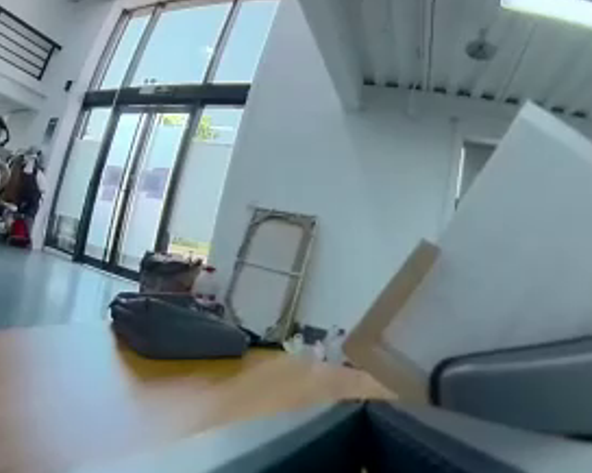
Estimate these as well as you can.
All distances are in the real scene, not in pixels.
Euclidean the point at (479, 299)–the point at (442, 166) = 122.6 inches
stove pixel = Not visible
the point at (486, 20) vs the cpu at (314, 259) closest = Can't see any cpu
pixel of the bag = (175, 328)
